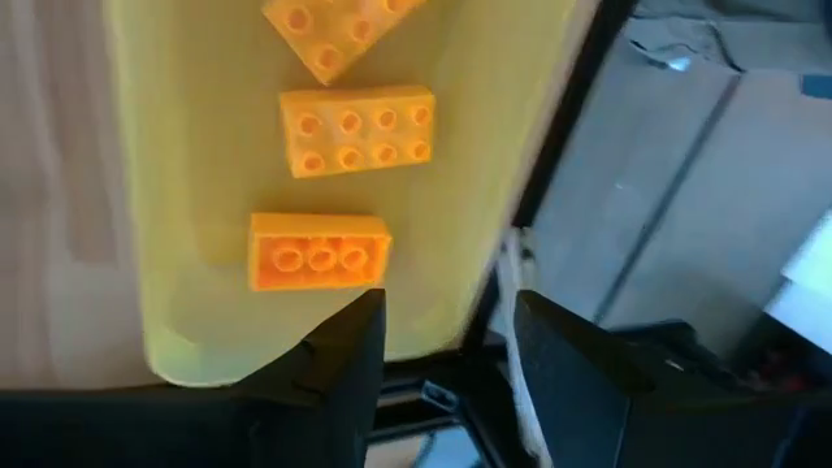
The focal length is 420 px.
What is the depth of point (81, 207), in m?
0.178
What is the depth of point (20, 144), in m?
0.158
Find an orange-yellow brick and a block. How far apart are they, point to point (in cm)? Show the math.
Orange-yellow brick: at (330, 30), depth ≈ 15.9 cm
Block: at (313, 251), depth ≈ 20.1 cm
Offset across the image ≈ 8.7 cm
Depth offset = 20.1 - 15.9 = 4.2 cm
Distance = √(offset across the image² + depth offset²) = √(8.7² + 4.2²) = 9.7 cm
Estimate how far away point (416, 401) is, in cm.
32.0
